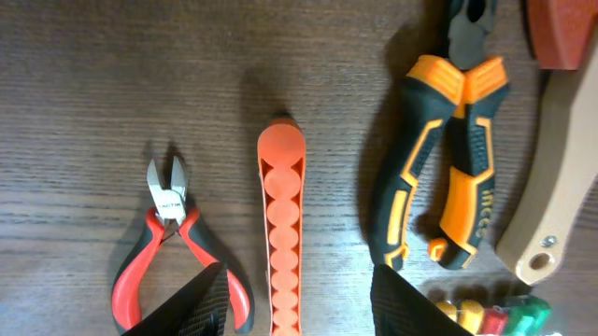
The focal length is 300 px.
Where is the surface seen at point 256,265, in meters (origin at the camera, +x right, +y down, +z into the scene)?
(-0.022, 0.054, 0.167)

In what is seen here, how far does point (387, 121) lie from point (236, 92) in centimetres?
6.9

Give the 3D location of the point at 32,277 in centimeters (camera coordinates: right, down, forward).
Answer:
(-14.2, 6.0, 16.2)

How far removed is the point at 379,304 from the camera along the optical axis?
0.084 m

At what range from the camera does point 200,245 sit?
146mm

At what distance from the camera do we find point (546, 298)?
7.52 inches

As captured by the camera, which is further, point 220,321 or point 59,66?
point 59,66

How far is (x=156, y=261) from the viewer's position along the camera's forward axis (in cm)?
16.2

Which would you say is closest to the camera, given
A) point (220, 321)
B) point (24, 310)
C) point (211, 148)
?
point (220, 321)

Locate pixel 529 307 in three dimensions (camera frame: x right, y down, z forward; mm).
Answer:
(137, 83, 177)

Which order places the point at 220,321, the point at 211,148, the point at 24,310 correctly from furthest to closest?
the point at 24,310 → the point at 211,148 → the point at 220,321

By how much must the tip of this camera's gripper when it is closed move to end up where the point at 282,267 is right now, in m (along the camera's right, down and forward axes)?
(-0.006, 0.012, 0.047)

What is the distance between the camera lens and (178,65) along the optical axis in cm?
12.6

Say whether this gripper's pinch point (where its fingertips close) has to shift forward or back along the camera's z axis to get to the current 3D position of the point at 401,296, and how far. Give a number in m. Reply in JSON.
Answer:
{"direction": "back", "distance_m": 0.025}

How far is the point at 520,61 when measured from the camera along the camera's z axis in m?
0.133

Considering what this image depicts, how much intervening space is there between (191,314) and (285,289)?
0.089 m

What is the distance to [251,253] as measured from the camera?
0.163 m

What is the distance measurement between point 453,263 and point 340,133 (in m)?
0.087

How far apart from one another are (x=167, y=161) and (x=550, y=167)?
180 mm

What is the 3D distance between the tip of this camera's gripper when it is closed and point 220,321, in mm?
25

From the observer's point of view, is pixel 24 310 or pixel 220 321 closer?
pixel 220 321

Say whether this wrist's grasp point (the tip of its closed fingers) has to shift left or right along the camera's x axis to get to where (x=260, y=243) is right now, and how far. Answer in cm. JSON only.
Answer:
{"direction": "left", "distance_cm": 1.9}

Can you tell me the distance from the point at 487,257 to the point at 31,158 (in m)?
0.242

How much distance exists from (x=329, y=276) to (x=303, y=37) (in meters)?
0.127

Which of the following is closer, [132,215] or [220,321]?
[220,321]

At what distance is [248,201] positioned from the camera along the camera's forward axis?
0.497 ft

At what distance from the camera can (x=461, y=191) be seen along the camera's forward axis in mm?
140
